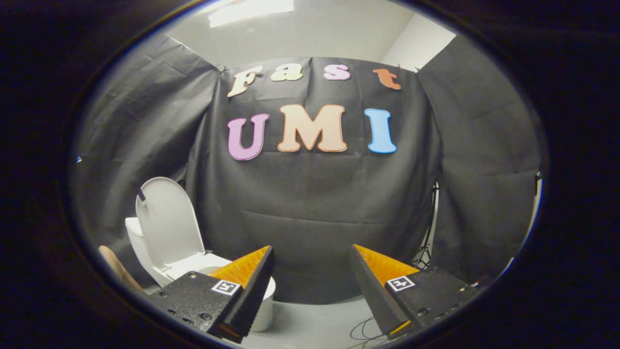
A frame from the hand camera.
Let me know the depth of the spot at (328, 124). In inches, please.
Somewhere near 31.2 inches.
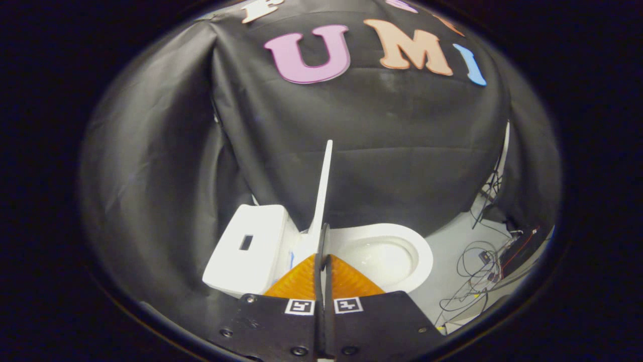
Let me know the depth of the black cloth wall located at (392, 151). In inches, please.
Somewhere near 23.7 inches.
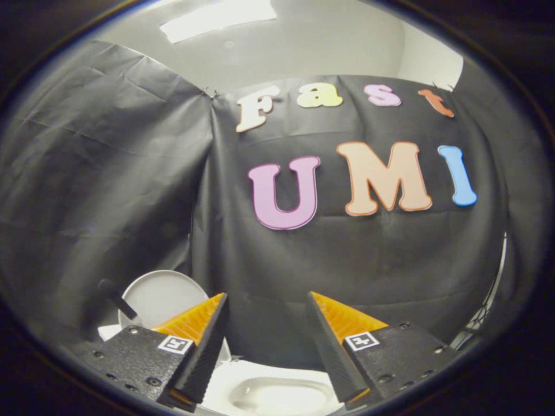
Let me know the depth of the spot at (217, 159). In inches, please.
Somewhere near 34.7 inches.
